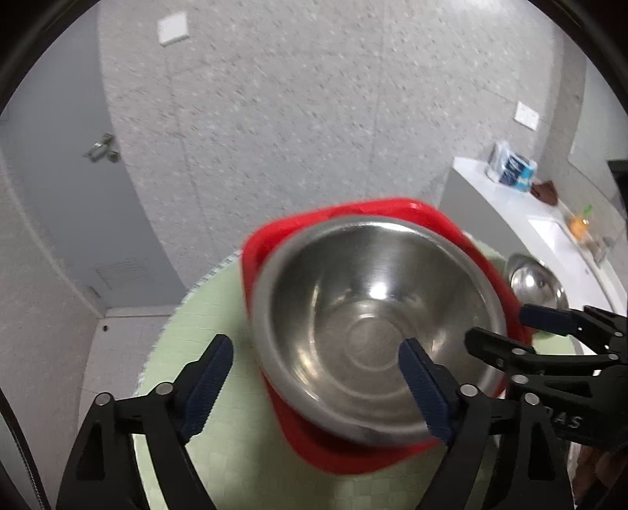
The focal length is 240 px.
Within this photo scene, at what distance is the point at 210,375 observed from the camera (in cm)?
8.2

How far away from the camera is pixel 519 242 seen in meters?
0.554

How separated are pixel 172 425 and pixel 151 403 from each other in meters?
0.012

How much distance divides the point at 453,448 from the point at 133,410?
0.315ft

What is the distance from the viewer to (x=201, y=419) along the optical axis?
0.069 metres

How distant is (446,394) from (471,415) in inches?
0.54

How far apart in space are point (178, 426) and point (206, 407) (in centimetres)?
1.8

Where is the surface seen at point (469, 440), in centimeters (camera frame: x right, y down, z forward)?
(4.2, 4.4, 4.3)

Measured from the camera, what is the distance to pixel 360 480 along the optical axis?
15.8 cm

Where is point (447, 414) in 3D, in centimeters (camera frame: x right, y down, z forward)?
(4.2, 4.4, 5.8)

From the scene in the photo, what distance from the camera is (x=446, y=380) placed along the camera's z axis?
72 millimetres

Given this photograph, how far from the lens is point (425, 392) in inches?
2.96

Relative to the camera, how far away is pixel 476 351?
11.3 cm

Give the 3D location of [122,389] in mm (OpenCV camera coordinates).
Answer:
(-1112, 678, 970)

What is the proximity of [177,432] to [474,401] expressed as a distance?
0.303 feet

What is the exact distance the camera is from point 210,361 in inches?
3.40

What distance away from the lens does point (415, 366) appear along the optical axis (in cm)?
8.7
